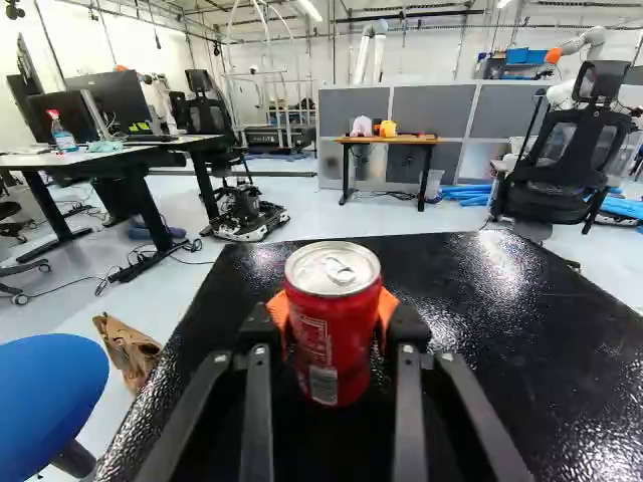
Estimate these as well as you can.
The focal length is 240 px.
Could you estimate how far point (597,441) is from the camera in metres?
0.14
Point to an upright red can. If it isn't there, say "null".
(335,326)
